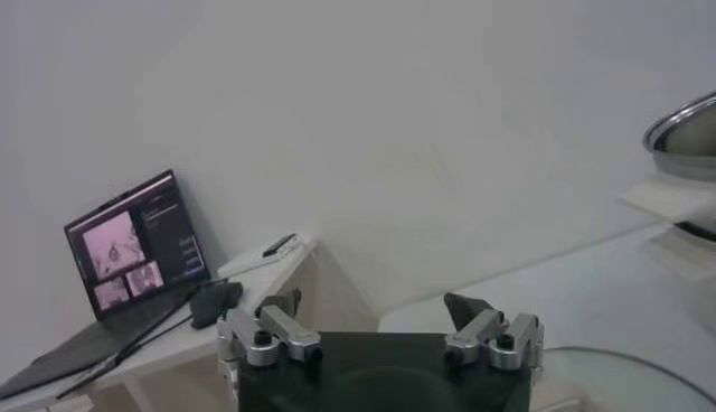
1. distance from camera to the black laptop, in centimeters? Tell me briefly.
About 83.1 centimeters from the camera.
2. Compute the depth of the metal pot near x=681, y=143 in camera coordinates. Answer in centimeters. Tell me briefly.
Estimated at 38.0 centimeters.
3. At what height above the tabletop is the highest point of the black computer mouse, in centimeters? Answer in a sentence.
Its top is 24.5 centimeters up.
